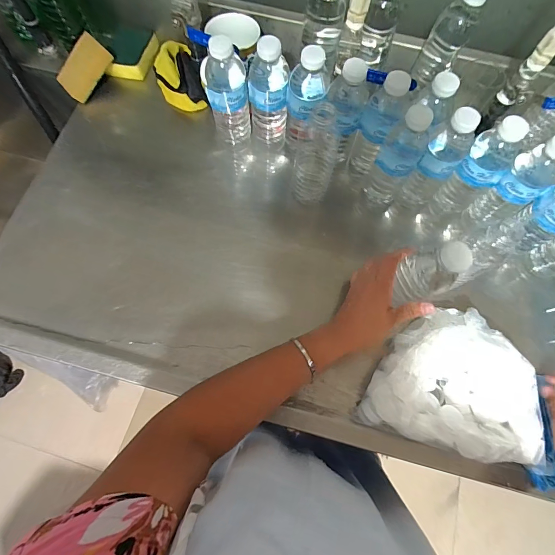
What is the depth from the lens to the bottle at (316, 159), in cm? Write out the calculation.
Edge pixels: (331, 104), (302, 203)
Physical size across the line of sight ≈ 15.5 cm
Apparent size = √((331 - 302)² + (203 - 104)²) = 103 px
Focal length ≈ 340 px
Depth = focal length · physical size / apparent size = 340 · 15.5 / 103 = 51.2 cm
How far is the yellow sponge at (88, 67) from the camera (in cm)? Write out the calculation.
Edge pixels: (100, 43), (67, 94)
Physical size across the line of sight ≈ 10.9 cm
Apparent size = √((100 - 67)² + (94 - 43)²) = 61 px
Depth = focal length · physical size / apparent size = 340 · 10.9 / 61 = 60.8 cm
